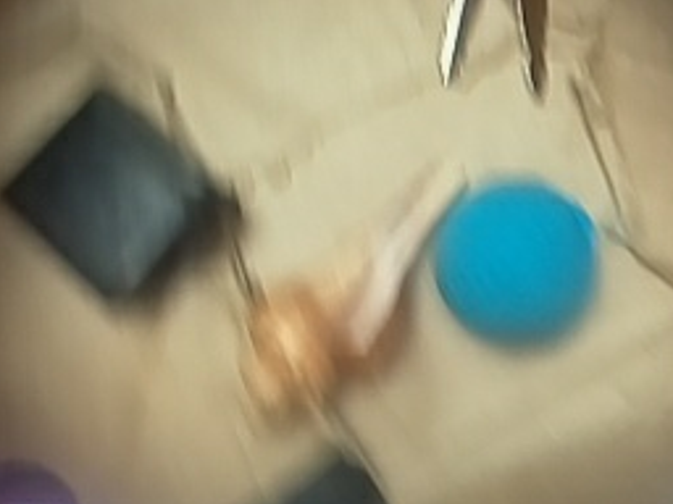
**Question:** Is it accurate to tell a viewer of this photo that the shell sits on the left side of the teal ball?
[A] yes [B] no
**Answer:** [A] yes

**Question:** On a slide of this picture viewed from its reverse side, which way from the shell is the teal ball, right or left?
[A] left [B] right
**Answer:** [A] left

